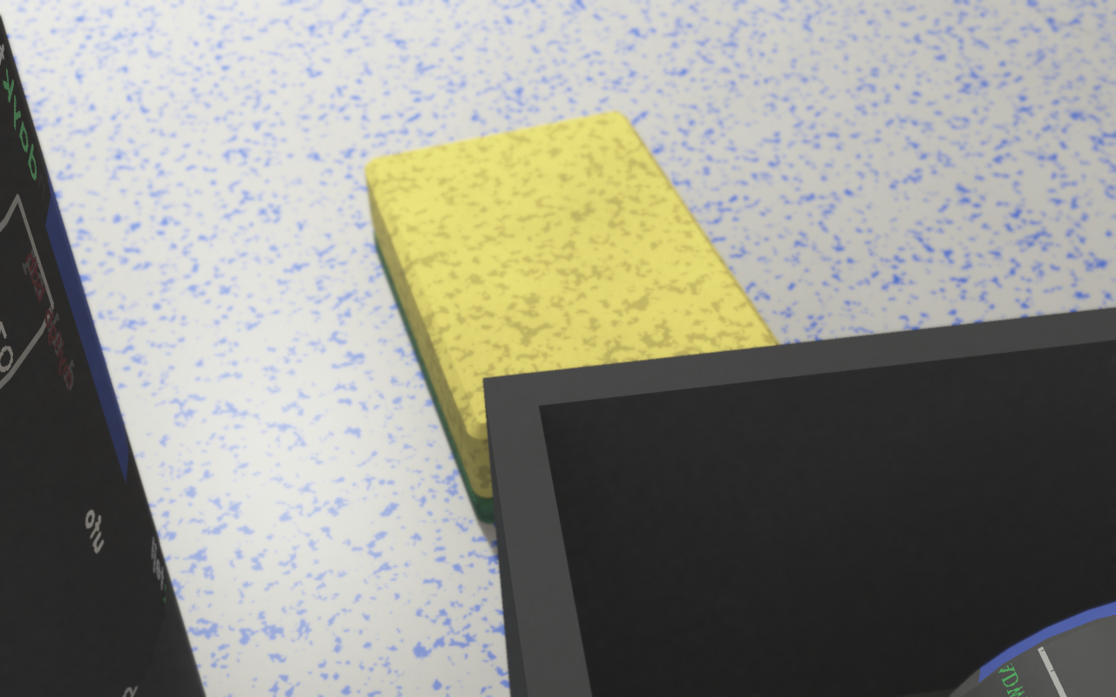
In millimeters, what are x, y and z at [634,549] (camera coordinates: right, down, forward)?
(11, 28, 209)

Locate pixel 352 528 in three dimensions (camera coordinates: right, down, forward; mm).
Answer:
(-38, 33, 276)

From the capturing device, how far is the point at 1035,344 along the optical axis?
0.195 meters

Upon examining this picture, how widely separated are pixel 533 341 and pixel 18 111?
0.129 meters

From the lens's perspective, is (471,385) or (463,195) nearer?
(471,385)

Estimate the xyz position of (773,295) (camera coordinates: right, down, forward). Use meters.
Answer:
(0.047, -0.011, 0.325)

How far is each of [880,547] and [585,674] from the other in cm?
7.4

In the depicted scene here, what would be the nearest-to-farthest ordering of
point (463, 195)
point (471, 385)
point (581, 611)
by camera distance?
point (581, 611)
point (471, 385)
point (463, 195)

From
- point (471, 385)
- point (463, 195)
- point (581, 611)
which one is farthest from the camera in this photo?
point (463, 195)

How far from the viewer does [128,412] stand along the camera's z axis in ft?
0.993

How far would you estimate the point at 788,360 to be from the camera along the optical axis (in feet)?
0.638

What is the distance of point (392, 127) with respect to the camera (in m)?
0.383

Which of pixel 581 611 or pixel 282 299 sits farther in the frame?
pixel 282 299

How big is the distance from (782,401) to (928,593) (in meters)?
0.050

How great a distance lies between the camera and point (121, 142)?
0.381 meters

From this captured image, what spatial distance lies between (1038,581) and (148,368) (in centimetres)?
18.4

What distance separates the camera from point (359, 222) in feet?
1.152

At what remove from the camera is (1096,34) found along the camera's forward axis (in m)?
0.408

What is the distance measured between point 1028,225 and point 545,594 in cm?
21.5

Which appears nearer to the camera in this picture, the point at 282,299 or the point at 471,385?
the point at 471,385

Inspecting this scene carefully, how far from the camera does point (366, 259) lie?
1.115ft

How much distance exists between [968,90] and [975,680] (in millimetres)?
245

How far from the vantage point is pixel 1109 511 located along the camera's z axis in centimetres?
21.8
